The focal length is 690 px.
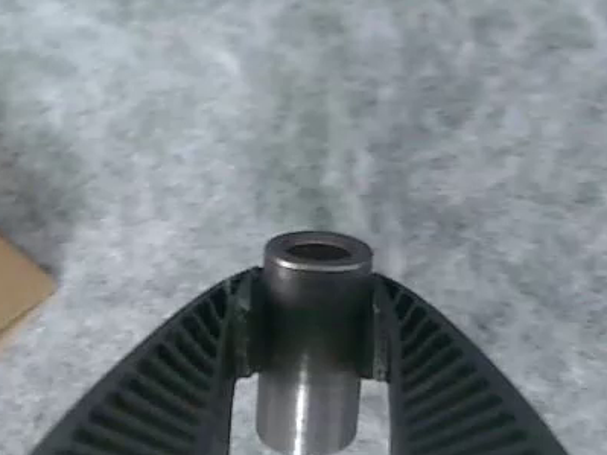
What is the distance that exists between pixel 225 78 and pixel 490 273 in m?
0.07

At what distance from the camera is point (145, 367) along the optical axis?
104mm

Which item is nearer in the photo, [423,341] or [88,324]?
[423,341]

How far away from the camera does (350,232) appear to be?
140 millimetres

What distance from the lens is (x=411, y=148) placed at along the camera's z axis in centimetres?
13.3

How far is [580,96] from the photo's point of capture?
0.410 ft

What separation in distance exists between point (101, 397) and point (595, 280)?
0.09 meters

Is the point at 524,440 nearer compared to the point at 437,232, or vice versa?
the point at 524,440

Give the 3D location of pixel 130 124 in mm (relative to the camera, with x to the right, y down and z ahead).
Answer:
(-35, -21, 141)

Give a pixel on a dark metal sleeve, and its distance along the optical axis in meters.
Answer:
(312, 334), 0.116 meters

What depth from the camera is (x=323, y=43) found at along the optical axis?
130mm

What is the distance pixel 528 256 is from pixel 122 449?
0.276ft

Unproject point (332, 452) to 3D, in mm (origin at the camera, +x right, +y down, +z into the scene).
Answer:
(5, 39, 124)

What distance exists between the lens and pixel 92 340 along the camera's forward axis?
157mm

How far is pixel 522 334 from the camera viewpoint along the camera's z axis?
0.14 m

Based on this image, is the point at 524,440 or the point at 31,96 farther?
the point at 31,96

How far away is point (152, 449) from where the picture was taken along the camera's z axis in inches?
3.56
